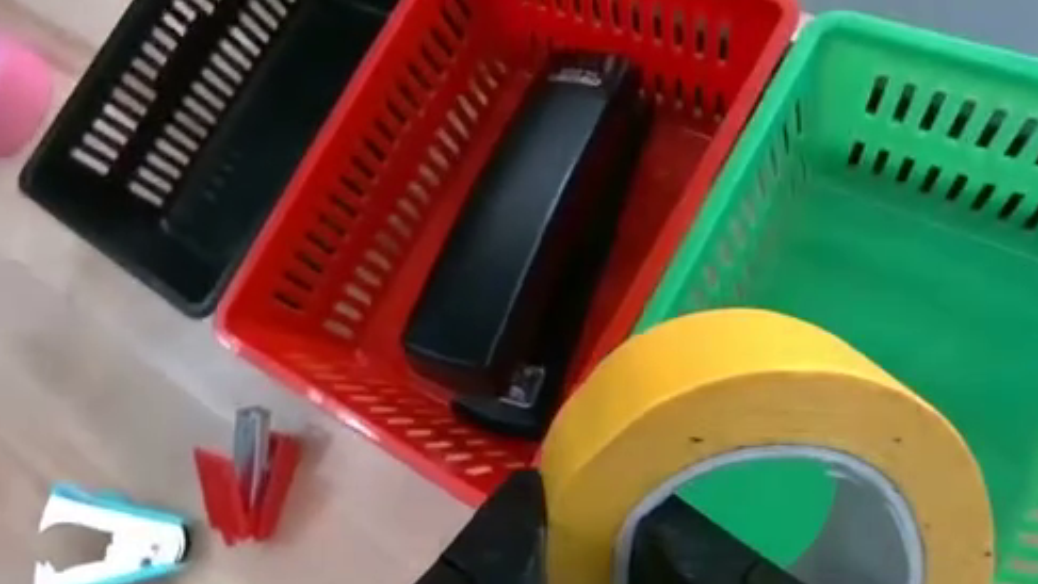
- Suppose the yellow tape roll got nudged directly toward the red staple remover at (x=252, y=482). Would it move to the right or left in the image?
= left
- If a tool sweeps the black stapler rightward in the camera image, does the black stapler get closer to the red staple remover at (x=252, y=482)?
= no
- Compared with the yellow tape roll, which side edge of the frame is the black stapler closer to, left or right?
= left
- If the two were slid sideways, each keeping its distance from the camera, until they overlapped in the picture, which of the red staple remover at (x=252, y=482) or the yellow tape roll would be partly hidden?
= the red staple remover
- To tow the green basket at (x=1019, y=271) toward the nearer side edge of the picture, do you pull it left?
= no
